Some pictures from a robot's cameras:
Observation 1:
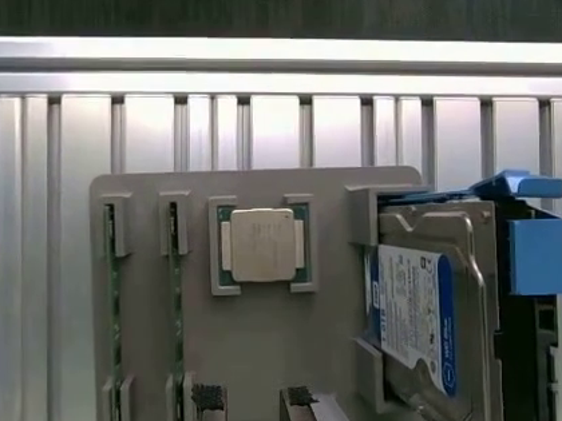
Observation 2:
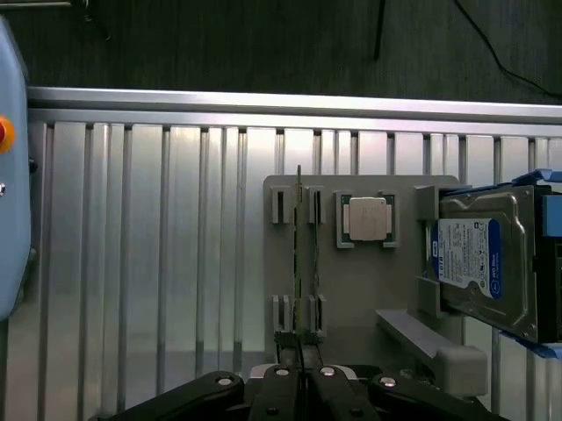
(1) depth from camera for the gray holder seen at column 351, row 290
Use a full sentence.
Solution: Along the camera's viewing axis, the gray holder seen at column 351, row 290 is 0.357 m out.
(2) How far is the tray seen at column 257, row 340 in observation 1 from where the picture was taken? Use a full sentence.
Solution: The camera sees the tray seen at column 257, row 340 in observation 1 at a depth of 0.326 m.
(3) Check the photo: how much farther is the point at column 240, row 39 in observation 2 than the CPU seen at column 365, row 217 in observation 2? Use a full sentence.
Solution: The point at column 240, row 39 in observation 2 sits deeper in the scene than the CPU seen at column 365, row 217 in observation 2, by 0.866 m.
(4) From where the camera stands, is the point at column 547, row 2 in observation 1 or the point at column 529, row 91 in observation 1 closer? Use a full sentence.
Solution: Of the point at column 547, row 2 in observation 1 and the point at column 529, row 91 in observation 1, the one in front from the camera's view is the point at column 529, row 91 in observation 1.
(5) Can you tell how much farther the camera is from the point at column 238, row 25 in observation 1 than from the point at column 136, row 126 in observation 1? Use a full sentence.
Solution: Measured from the camera, the point at column 238, row 25 in observation 1 sits behind the point at column 136, row 126 in observation 1 by 0.854 m.
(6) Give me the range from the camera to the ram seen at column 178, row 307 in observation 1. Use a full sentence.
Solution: The ram seen at column 178, row 307 in observation 1 is at a depth of 0.315 m.
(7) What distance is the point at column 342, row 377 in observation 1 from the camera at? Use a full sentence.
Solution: The point at column 342, row 377 in observation 1 appears at a camera distance of 0.335 m.
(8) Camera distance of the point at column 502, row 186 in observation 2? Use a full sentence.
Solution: Measured from the camera, the point at column 502, row 186 in observation 2 is 0.247 m away.
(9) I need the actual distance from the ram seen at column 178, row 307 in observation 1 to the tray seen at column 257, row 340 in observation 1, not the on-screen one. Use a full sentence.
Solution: In the real scene, the ram seen at column 178, row 307 in observation 1 and the tray seen at column 257, row 340 in observation 1 are separated by 0.053 m, point to point.
